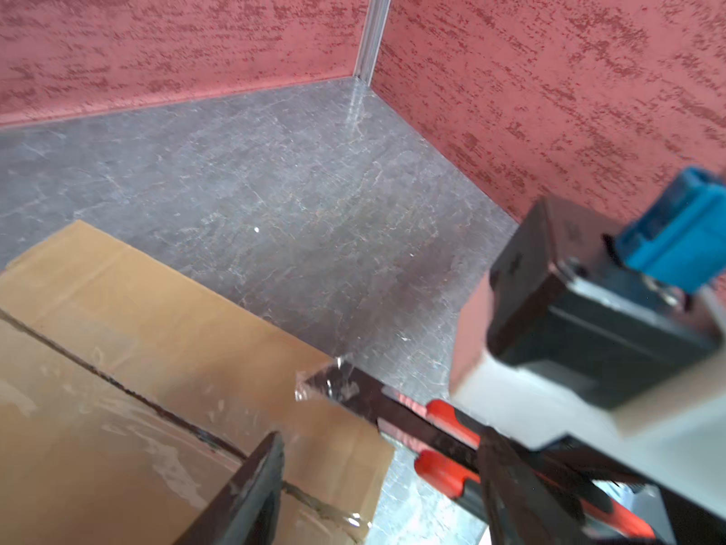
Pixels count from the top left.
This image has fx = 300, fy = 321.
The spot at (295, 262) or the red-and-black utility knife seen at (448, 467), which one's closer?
the red-and-black utility knife seen at (448, 467)
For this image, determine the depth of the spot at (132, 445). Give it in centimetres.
14.9 centimetres
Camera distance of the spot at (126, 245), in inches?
7.9 inches
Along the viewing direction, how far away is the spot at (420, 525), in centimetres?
29.8 centimetres
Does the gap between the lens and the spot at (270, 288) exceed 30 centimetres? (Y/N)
Y
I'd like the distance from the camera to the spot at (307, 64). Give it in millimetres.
683 millimetres
